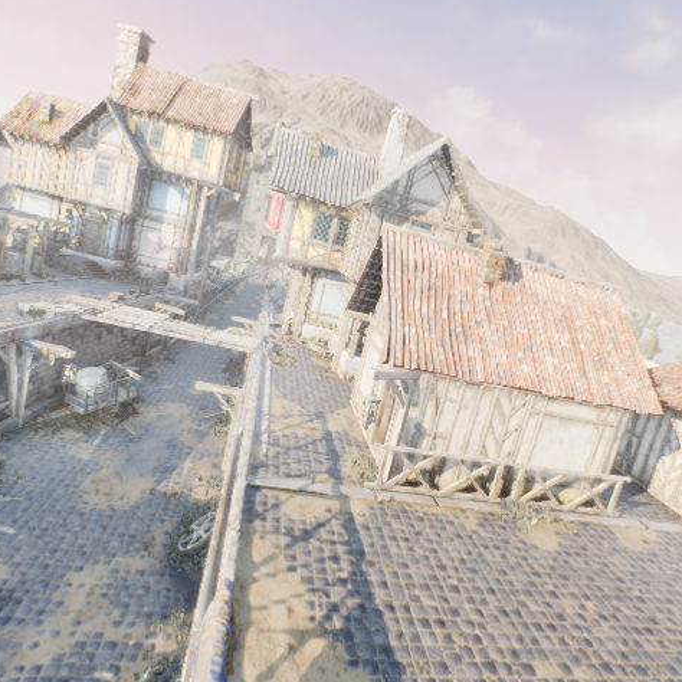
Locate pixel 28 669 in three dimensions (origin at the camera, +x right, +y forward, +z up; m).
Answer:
(-5.42, 8.84, -5.74)

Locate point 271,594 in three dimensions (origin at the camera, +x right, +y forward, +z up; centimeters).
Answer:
(-99, 703, -372)

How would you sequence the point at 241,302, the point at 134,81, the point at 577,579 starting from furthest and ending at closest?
the point at 241,302, the point at 134,81, the point at 577,579

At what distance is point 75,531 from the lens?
40.6 feet

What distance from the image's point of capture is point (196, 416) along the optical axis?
20.4 m

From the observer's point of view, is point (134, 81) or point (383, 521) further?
point (134, 81)

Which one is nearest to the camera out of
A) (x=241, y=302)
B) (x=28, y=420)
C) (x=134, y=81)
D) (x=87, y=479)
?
(x=87, y=479)

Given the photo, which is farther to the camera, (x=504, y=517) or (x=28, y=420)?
(x=28, y=420)

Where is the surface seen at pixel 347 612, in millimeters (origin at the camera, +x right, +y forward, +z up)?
(128, 6963, -3999)

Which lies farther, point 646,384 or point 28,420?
point 28,420

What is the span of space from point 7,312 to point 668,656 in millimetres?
21029

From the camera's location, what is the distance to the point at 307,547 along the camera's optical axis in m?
8.22

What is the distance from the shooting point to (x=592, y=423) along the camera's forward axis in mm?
11261

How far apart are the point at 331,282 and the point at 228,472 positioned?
10.3 m

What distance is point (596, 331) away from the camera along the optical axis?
40.6ft

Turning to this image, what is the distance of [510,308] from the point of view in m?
11.9

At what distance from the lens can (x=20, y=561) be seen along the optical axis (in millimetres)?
11135

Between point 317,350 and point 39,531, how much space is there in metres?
12.3

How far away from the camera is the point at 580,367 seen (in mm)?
11452

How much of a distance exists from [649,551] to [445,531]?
17.4 ft

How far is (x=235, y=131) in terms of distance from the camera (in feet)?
94.2

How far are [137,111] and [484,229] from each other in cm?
2187

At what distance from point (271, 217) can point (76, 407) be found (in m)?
49.2
